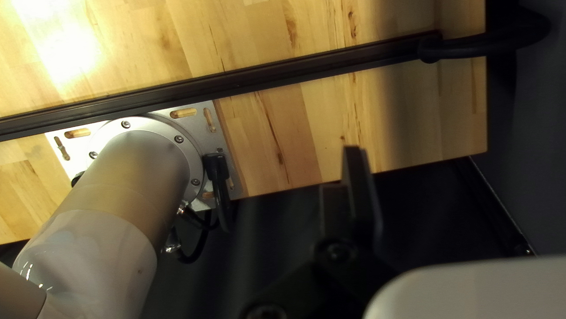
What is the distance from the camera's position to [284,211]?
64.1 cm

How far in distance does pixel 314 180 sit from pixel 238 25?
192 millimetres

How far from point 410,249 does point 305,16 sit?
0.354 meters

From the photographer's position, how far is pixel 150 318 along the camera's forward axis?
0.603 meters

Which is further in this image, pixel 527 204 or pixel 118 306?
pixel 527 204

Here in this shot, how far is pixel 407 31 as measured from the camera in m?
0.444

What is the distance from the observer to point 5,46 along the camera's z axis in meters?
0.465

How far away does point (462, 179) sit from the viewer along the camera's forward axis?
0.728 meters

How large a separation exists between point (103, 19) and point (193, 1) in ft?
0.290

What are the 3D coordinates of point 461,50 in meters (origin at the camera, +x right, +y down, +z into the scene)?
(0.160, -0.098, 0.401)

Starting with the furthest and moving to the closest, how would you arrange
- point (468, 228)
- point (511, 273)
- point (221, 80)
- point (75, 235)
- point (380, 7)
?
point (468, 228) > point (221, 80) > point (380, 7) > point (75, 235) > point (511, 273)

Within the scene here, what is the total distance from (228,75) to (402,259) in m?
0.337

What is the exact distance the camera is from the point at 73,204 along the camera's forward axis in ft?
1.225

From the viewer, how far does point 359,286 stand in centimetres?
9.2

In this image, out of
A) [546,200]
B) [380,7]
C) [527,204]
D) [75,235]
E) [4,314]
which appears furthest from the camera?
[527,204]

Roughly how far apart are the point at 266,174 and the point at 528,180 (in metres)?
0.354

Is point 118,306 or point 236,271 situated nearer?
point 118,306

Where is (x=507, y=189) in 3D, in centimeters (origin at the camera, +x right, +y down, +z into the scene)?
(33.1, 4.4, 65.3)

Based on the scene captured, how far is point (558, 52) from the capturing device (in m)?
0.471

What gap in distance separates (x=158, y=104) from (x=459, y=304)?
0.448 m

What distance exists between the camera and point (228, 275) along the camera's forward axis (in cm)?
60.9

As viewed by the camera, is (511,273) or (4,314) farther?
(4,314)

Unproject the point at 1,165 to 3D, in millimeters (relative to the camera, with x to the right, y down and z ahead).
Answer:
(-315, 7, 530)
